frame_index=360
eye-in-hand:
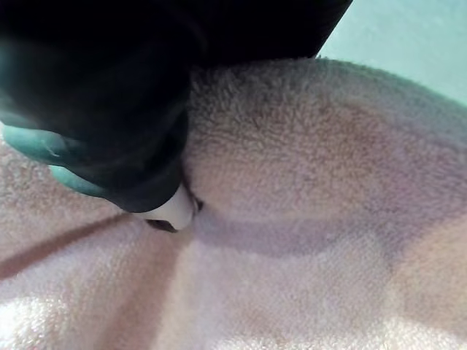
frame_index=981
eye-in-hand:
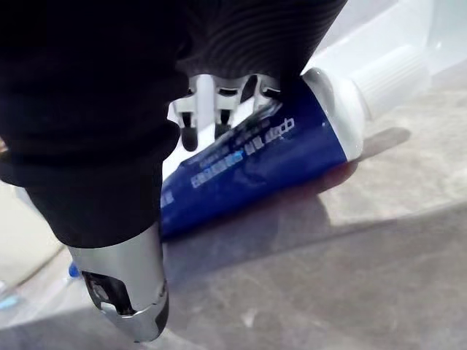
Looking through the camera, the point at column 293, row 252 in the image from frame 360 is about 97 millimetres away.
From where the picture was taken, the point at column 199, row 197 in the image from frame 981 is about 125 millimetres away.
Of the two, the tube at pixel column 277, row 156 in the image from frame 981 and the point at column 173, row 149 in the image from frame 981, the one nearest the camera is the point at column 173, row 149 in the image from frame 981.
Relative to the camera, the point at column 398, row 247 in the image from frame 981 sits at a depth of 79 millimetres.
